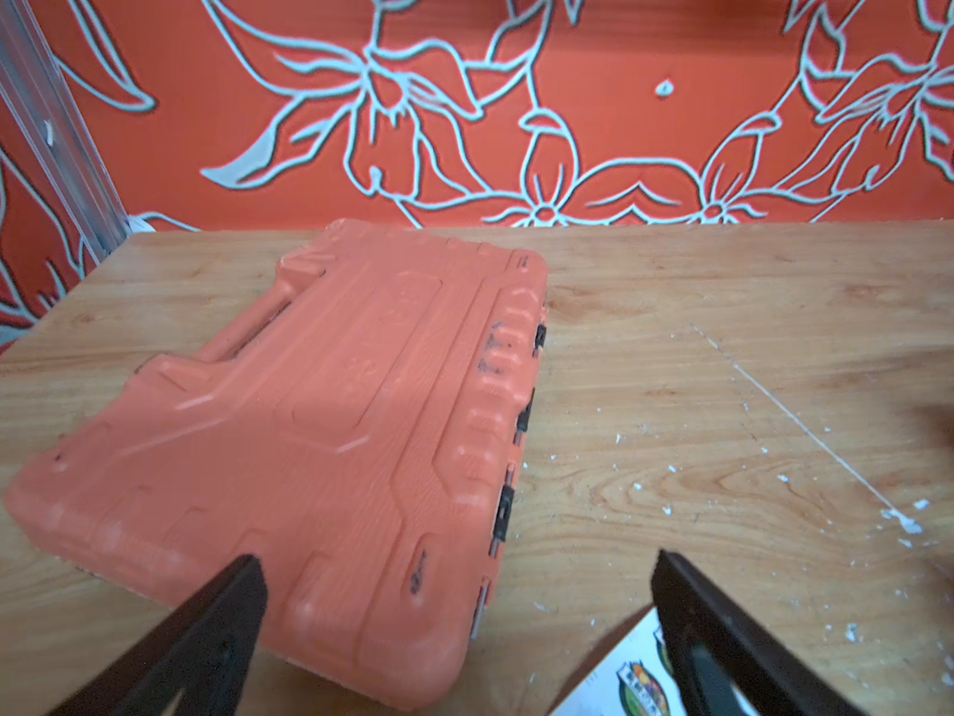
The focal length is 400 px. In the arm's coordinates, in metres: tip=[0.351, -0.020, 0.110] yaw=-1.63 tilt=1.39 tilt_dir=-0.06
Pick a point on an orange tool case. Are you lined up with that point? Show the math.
Orange tool case: at (322, 448)
Spot straight below the gripper: (452, 644)
Gap right in the image ≈ -0.054 m
Gap up in the image ≈ 0.065 m
Image right, in the arm's axes = (cos(yaw), sin(yaw)) = (cos(-1.63), sin(-1.63)) = (-0.059, -0.998)
Image up, in the arm's axes = (-sin(yaw), cos(yaw)) = (0.998, -0.059)
Move = gap right * image right + gap up * image up = -0.054 * (-0.059, -0.998) + 0.065 * (0.998, -0.059) = (0.068, 0.050) m
New position = tip + move = (0.351, -0.020) + (0.068, 0.050) = (0.419, 0.030) m
Distance to move = sqrt(0.068^2 + 0.050^2) = 0.084 m
Lined up (within 0.02 m)? 0.084 >= 0.02, so no
